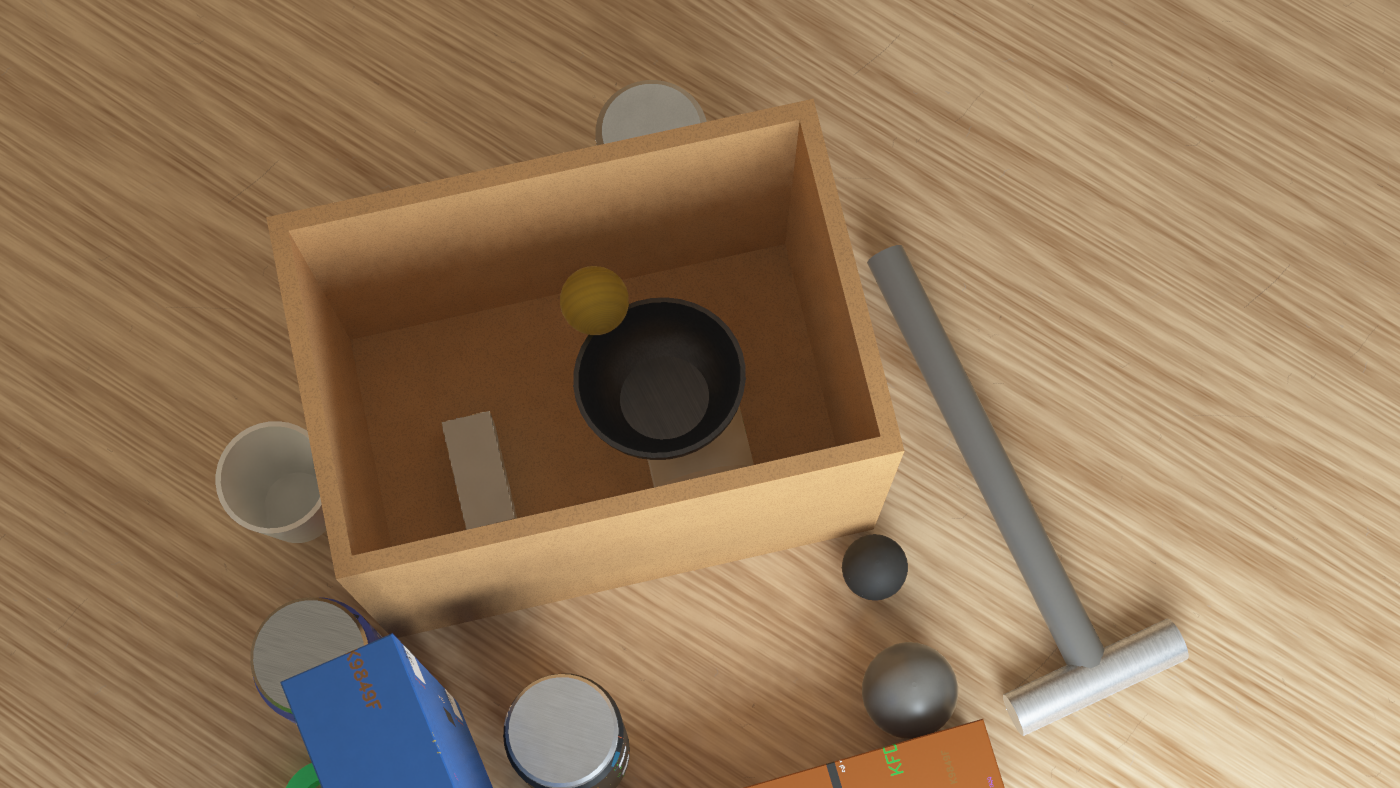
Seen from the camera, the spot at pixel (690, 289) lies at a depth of 142 centimetres.
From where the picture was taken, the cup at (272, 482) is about 138 centimetres away.
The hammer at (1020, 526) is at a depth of 136 centimetres.
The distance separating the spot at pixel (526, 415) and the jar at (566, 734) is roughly 25 centimetres.
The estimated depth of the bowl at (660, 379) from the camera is 134 centimetres.
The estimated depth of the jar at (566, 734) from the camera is 122 centimetres.
